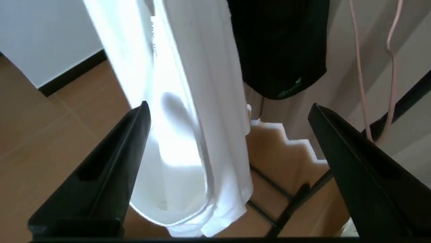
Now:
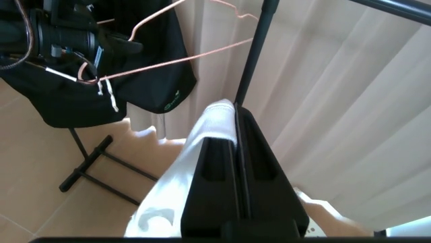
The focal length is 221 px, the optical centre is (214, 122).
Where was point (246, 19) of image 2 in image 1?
out of view
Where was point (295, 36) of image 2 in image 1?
out of view
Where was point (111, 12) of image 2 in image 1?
out of view
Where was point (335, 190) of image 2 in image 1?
out of view
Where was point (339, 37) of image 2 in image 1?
out of view
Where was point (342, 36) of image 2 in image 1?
out of view
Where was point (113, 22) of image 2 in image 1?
out of view
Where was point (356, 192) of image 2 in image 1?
out of view
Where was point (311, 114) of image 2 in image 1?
out of view
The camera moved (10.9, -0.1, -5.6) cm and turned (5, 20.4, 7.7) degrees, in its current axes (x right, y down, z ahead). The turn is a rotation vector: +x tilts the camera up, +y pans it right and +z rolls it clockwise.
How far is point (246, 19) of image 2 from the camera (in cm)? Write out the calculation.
In image 1: out of view, so can't triangulate
Estimated depth ≈ 77.8 cm
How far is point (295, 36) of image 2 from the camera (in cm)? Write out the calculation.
In image 1: out of view, so can't triangulate
Estimated depth ≈ 73.9 cm
